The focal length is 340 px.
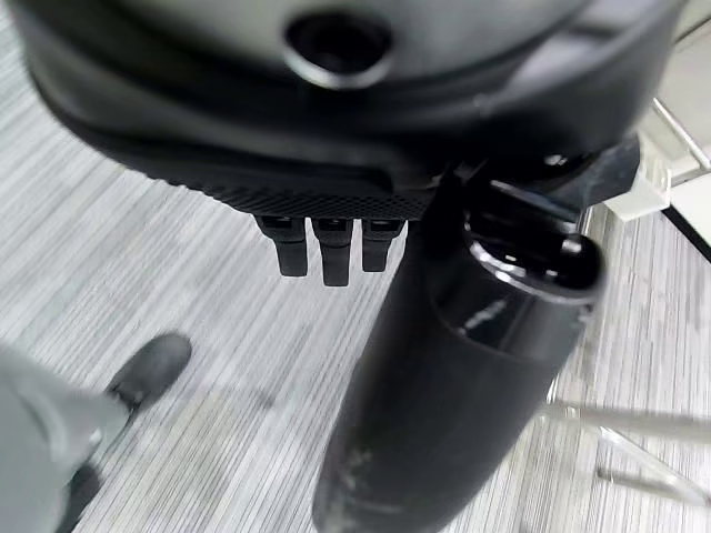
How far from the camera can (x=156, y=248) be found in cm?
53.1

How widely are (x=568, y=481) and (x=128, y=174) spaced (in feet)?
3.397

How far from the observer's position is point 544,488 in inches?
27.67

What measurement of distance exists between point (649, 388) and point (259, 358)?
43.67 inches

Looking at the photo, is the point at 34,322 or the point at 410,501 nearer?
the point at 410,501

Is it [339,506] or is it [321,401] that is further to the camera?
[321,401]

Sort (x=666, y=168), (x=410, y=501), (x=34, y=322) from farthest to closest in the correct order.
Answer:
(x=666, y=168) > (x=34, y=322) > (x=410, y=501)

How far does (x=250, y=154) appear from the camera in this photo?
6.1 cm

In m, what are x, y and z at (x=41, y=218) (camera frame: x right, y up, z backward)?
(-0.475, 0.089, -0.483)

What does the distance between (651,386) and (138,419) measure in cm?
127.3

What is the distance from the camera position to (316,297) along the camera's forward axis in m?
0.607

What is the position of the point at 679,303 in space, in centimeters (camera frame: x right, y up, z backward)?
(109.1, -8.3, -120.4)

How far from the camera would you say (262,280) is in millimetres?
580

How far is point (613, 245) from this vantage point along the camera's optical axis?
1.089 m

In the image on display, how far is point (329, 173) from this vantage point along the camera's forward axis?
6.7cm

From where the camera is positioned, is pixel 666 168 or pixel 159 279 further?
pixel 666 168

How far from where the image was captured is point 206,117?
0.179ft

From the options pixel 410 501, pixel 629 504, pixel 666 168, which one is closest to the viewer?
pixel 410 501

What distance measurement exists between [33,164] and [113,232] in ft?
0.473

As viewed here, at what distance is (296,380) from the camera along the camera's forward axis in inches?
22.26

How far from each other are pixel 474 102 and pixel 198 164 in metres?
0.050

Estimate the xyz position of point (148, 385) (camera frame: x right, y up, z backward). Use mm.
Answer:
(-317, -150, -480)

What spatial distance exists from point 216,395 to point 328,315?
215 millimetres
